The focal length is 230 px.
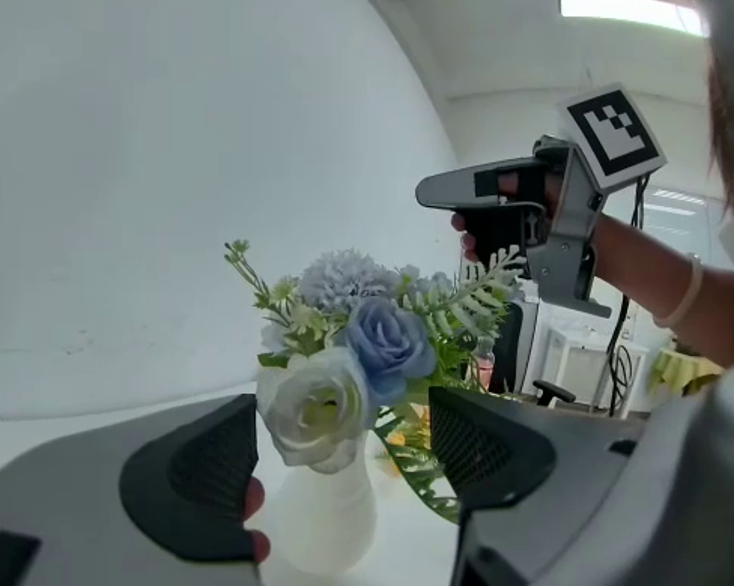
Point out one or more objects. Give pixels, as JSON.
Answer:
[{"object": "white vase", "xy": [316, 522]}, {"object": "flowers", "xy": [361, 332]}]

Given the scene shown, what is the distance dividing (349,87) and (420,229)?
92.3 centimetres

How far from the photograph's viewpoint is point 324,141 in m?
0.611

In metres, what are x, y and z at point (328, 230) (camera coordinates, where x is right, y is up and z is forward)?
(-0.120, 0.198, 0.694)

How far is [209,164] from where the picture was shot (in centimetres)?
35.4

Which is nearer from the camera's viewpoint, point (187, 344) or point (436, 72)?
point (187, 344)

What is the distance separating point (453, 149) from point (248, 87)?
2399 millimetres

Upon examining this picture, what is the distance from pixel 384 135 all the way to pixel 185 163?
0.877m

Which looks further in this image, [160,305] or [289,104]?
[289,104]

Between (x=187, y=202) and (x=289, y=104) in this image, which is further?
(x=289, y=104)

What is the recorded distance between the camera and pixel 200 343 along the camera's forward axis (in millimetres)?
404

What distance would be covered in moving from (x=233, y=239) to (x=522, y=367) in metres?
3.160

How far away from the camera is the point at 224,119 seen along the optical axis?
35.1cm

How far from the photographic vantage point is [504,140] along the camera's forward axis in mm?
2158

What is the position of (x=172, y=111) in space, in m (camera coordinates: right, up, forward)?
(-0.360, 0.341, 0.258)

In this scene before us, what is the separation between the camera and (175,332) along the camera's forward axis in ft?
1.163

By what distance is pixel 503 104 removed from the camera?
203.6 centimetres

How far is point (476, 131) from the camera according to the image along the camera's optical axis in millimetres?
2249
